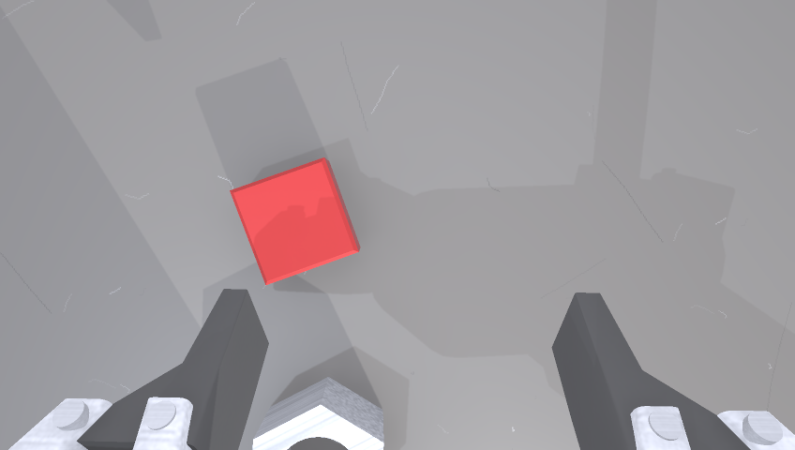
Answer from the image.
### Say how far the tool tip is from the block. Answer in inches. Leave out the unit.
2.0

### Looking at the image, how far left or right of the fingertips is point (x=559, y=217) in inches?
2.0 to the right

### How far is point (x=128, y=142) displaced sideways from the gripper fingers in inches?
3.6 to the left

